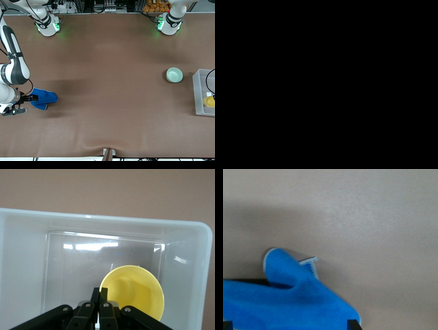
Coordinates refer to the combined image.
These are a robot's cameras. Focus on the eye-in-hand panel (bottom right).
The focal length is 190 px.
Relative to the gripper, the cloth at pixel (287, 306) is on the left.
